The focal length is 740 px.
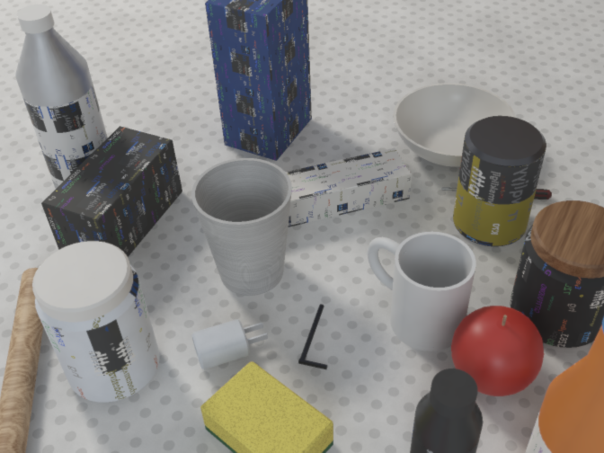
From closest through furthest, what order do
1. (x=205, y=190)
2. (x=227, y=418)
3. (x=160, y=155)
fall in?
1. (x=227, y=418)
2. (x=205, y=190)
3. (x=160, y=155)

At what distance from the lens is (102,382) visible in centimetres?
59.1

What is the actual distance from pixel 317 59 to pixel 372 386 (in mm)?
510

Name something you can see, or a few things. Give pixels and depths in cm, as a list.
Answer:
- box (261, 72): 75.8 cm
- hex key (309, 341): 64.8 cm
- mug (421, 305): 60.1 cm

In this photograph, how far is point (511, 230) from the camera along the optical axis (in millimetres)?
709

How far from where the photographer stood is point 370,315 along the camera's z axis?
671 mm

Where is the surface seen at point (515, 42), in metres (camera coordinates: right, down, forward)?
(0.289, -0.249, 0.998)

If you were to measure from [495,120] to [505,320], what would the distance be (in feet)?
0.70

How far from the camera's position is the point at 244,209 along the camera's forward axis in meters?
0.70

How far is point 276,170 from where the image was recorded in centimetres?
66.2

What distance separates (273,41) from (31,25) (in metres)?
0.23

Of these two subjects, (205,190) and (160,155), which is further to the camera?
(160,155)

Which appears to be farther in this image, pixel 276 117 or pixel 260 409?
pixel 276 117

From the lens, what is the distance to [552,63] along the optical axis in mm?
959

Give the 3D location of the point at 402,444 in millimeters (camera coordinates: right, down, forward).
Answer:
(78, 170, 578)

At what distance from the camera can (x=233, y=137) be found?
84.2 centimetres

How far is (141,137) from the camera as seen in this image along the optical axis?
0.76 meters

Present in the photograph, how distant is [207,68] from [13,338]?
46.8cm
